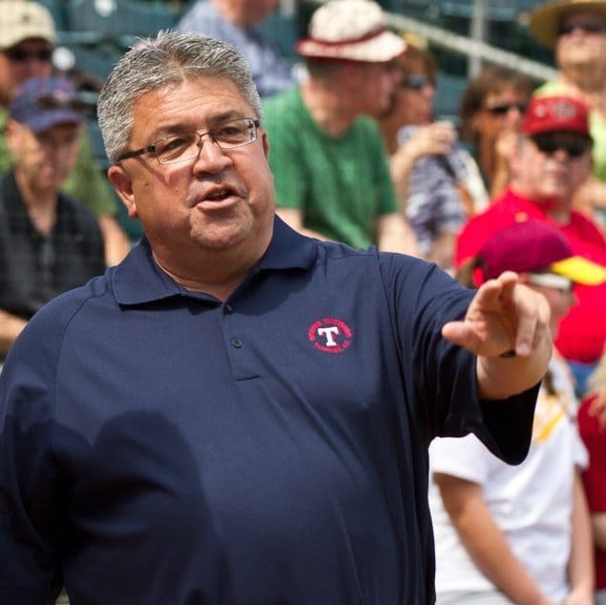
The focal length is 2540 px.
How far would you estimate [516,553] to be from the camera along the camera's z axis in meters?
6.97

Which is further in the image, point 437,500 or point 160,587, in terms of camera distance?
point 437,500

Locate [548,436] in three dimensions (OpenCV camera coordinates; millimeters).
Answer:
(691, 378, 7172)

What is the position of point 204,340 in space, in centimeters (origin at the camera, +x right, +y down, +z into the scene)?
(-18, 7, 467)

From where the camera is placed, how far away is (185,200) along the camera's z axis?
487 centimetres

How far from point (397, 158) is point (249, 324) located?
265 inches

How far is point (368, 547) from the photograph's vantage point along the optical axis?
4477mm

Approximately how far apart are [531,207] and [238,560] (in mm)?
6038

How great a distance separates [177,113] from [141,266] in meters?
0.33

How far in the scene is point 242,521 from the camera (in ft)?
14.4

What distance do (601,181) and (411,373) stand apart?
7723 millimetres

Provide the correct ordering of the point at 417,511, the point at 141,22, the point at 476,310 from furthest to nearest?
1. the point at 141,22
2. the point at 417,511
3. the point at 476,310

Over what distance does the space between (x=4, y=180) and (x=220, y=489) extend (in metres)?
5.16

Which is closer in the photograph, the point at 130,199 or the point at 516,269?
the point at 130,199

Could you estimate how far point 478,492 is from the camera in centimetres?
670

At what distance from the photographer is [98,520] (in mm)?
4664

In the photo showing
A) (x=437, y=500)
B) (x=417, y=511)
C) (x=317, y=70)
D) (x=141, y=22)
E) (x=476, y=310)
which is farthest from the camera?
(x=141, y=22)

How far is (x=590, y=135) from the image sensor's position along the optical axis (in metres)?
10.8

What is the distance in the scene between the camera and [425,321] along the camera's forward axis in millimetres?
4590

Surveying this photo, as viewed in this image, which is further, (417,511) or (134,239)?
(134,239)

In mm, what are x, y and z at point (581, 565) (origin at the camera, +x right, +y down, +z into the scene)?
(815, 769, 7437)

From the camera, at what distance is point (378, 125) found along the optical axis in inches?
461

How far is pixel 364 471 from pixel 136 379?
44cm
